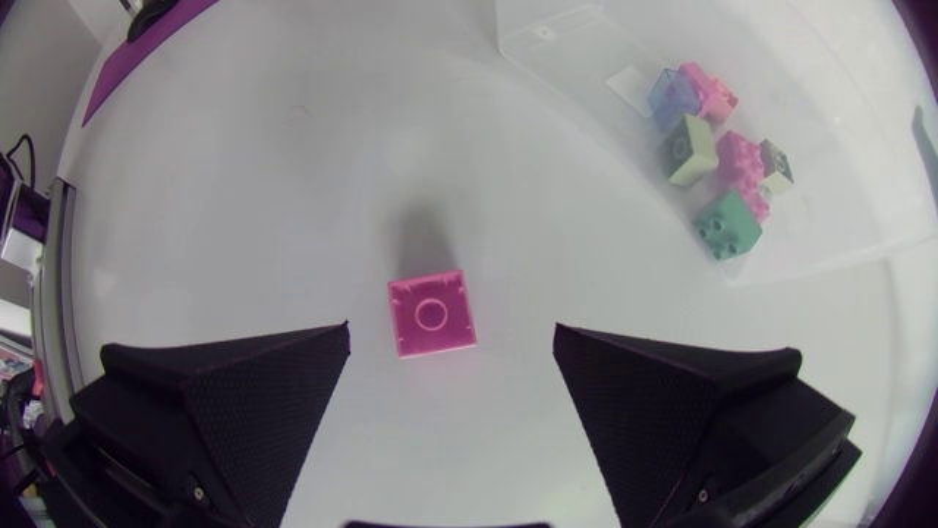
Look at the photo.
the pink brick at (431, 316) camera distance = 5 in
